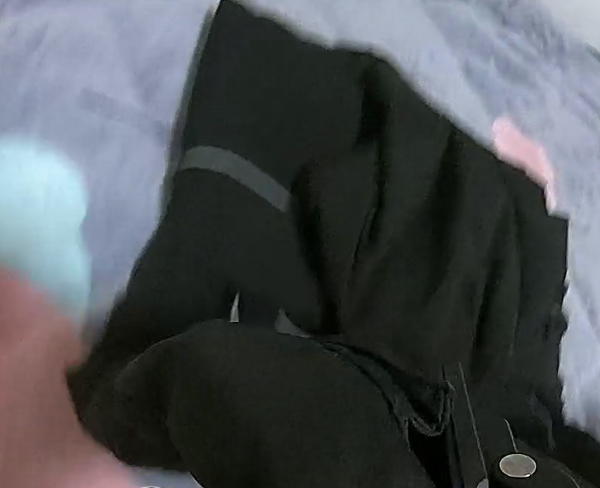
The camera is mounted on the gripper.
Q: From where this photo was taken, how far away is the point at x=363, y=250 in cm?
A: about 30.3 cm
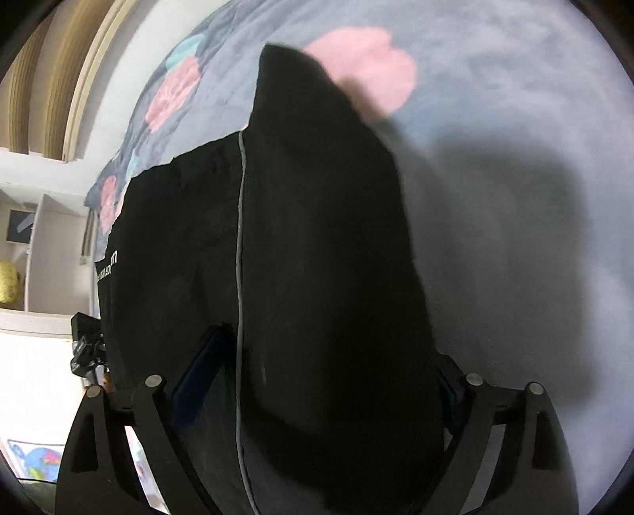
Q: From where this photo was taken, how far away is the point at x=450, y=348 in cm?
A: about 10.3 cm
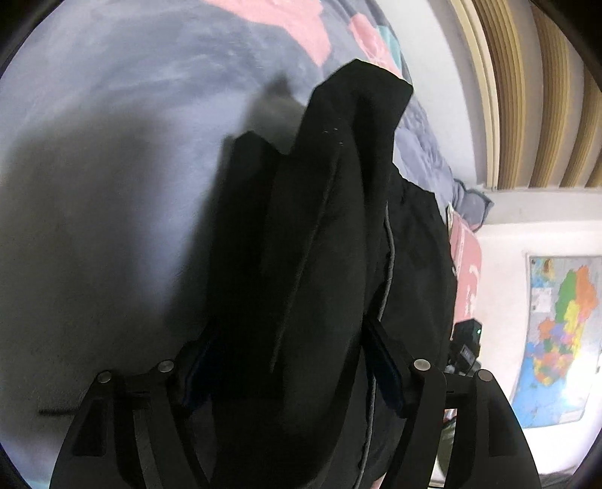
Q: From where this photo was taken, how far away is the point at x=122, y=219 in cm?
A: about 7.7 cm
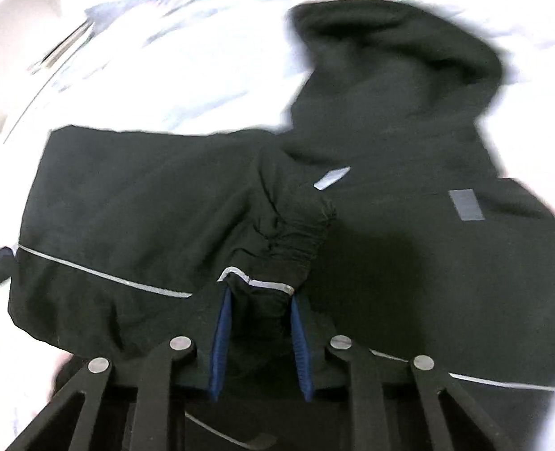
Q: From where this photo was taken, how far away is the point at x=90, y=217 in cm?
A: about 23.4 cm
